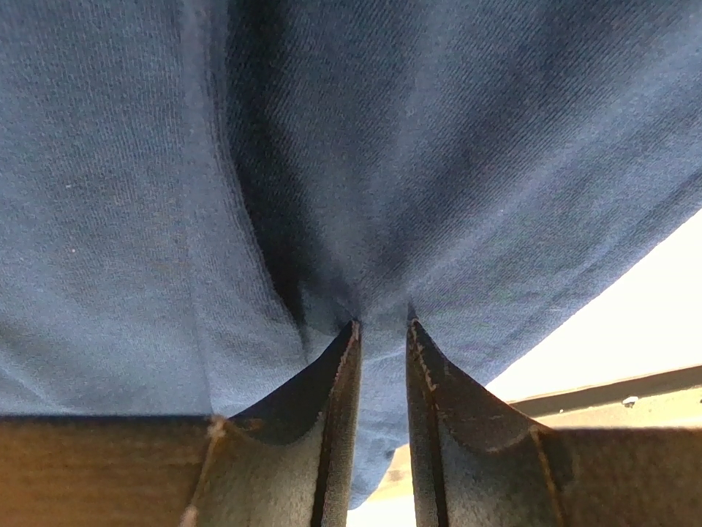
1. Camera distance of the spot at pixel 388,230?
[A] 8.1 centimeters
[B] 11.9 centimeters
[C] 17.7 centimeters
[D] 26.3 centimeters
B
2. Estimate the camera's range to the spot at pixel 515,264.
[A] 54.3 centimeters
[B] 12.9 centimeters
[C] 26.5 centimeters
B
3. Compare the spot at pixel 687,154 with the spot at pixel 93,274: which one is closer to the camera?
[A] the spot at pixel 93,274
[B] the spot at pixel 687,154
B
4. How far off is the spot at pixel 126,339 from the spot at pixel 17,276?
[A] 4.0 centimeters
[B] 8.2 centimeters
A
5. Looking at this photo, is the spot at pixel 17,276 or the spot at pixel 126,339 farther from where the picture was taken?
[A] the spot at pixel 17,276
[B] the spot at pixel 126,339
B
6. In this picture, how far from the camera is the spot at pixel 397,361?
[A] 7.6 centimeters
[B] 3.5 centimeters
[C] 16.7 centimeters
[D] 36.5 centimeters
C
